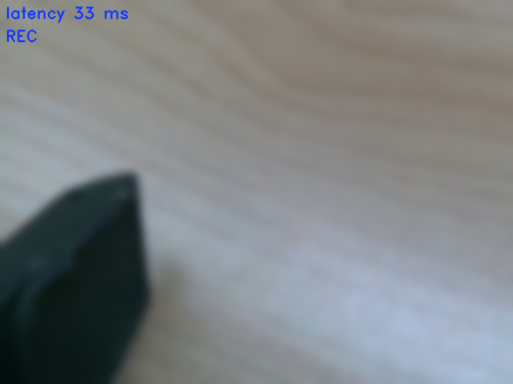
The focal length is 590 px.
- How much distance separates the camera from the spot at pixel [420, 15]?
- 12.8 cm
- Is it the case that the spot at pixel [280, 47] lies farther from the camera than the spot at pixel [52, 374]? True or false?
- true
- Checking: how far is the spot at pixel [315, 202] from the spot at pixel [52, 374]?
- 5.8 cm
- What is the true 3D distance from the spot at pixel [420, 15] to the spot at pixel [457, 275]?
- 6.1 cm
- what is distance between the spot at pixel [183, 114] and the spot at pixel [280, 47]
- 2.6 cm
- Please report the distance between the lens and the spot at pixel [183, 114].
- 12.3 cm
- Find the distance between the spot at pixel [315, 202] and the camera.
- 11.1 cm
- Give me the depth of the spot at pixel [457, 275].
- 10.2 cm
